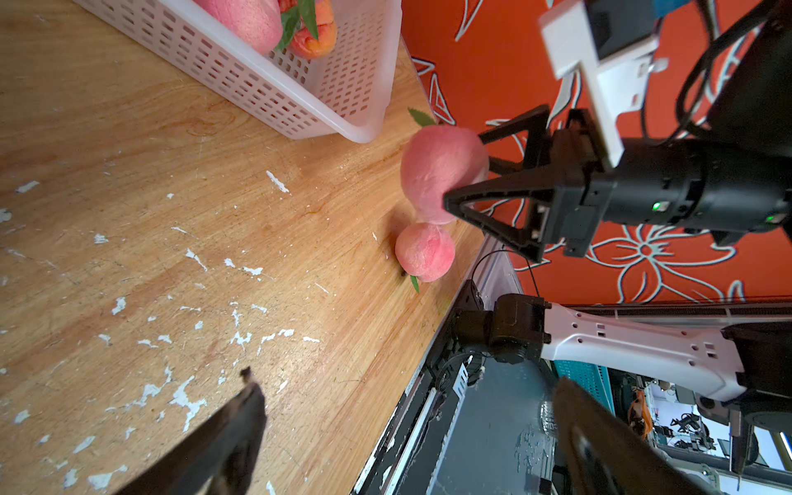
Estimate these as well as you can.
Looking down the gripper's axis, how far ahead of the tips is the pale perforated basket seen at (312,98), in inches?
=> 6.8
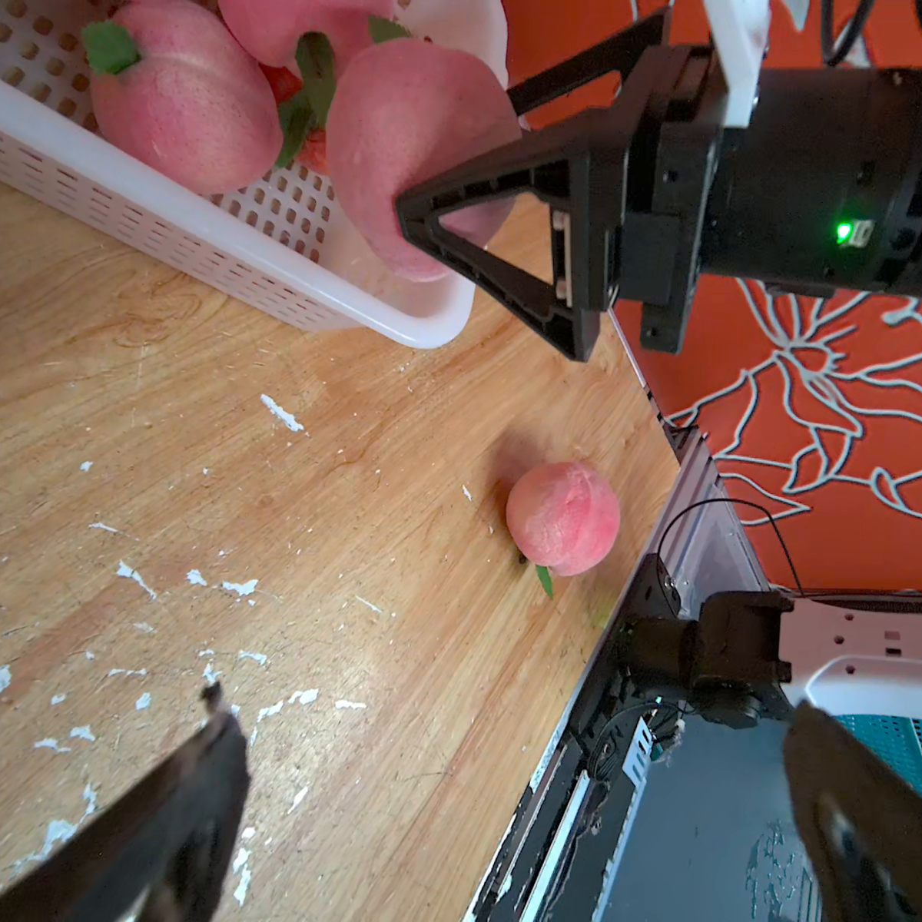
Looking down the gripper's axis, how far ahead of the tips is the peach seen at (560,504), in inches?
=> 9.3
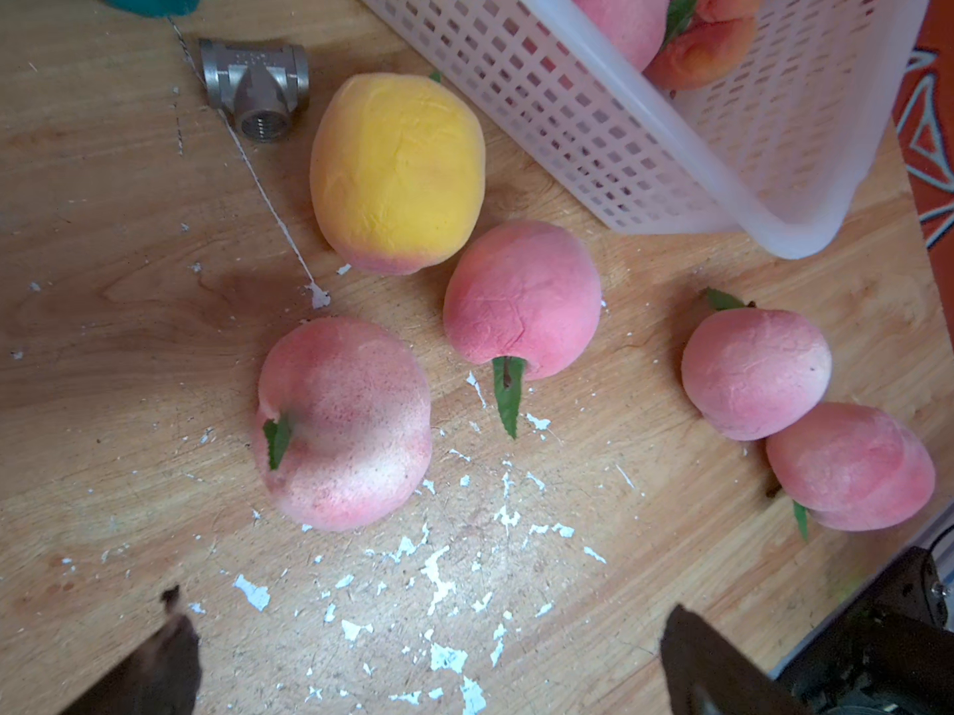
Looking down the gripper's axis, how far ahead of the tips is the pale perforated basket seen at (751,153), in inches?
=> 8.4
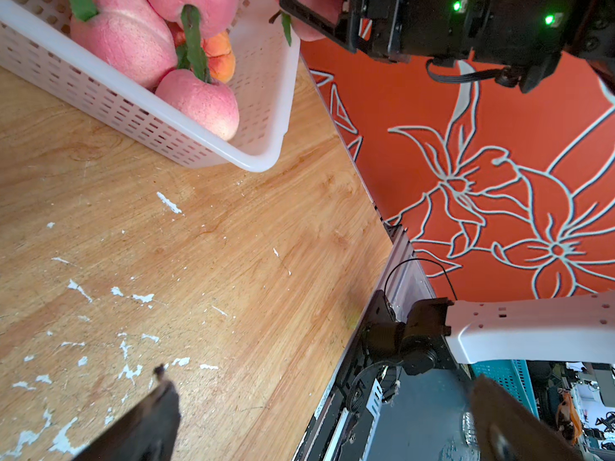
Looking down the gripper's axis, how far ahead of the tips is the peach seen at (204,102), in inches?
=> 8.0
